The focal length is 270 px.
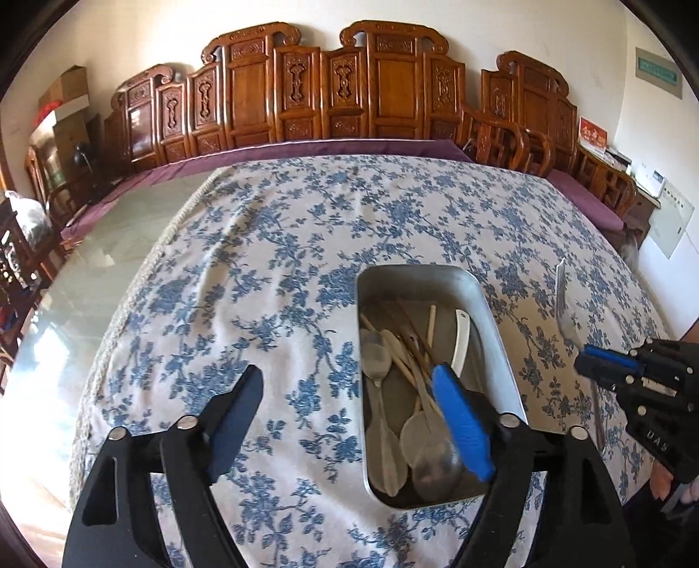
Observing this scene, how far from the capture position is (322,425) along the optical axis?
207 mm

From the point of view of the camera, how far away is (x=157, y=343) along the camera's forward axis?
25.4 centimetres

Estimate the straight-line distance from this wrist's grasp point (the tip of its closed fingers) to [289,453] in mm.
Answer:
118

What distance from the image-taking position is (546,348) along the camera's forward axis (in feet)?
0.817

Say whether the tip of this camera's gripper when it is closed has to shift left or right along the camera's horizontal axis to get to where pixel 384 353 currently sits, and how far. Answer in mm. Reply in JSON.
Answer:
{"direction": "right", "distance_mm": 32}

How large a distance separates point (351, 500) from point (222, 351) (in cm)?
18.6

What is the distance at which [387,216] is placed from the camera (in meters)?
0.417

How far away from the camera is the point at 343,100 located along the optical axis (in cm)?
100.7

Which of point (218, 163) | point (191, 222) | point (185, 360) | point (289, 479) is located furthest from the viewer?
point (218, 163)

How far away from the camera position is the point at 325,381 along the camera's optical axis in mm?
235

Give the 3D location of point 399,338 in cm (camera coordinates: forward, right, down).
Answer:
(25.9, 5.0, 4.1)

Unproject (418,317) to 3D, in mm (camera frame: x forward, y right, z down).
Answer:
(276, 73, 22)

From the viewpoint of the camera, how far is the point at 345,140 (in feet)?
3.520

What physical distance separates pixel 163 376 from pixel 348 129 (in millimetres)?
1249

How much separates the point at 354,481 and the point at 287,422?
76 mm

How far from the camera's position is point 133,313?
11.13 inches

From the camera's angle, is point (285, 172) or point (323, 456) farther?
point (285, 172)

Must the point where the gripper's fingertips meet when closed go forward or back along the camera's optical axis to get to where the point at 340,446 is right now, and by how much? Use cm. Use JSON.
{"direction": "forward", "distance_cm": 6.3}

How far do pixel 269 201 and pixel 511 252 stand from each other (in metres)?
0.425

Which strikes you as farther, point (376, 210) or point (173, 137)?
point (173, 137)

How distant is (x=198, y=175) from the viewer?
0.593m

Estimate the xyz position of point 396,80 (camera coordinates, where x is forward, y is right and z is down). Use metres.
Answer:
(0.943, 0.222, -1.016)

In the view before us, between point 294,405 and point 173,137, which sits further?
point 173,137

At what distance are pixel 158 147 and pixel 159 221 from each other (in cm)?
113.6

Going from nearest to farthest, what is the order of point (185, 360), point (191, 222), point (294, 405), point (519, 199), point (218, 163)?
point (294, 405) → point (185, 360) → point (191, 222) → point (519, 199) → point (218, 163)

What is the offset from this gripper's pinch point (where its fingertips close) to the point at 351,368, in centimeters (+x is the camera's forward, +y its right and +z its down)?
(11.3, 0.2, 3.1)

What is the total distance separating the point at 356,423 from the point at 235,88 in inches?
57.35
